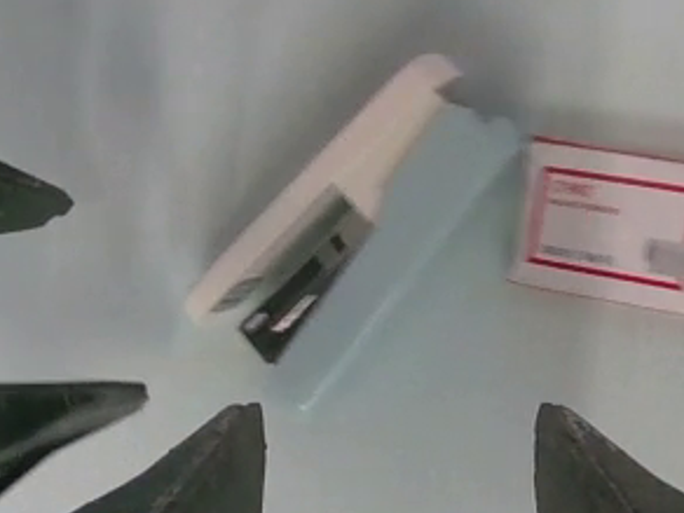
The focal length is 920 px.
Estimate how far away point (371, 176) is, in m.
0.248
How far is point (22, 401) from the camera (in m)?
0.207
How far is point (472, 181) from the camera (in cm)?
24.4
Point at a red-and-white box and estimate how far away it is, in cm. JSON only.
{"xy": [640, 230], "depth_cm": 24.6}
